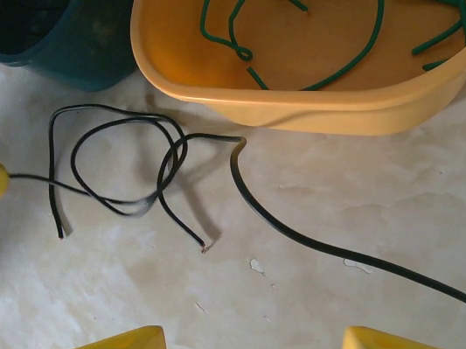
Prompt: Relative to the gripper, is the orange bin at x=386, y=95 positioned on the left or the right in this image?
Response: Right

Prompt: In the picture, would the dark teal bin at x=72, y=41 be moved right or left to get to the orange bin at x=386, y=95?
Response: Right

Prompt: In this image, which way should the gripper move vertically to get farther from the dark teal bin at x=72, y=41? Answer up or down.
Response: Down

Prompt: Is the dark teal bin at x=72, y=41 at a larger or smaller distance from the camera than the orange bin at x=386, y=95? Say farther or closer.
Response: Farther

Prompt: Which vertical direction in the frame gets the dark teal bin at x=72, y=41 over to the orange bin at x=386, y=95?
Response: Down

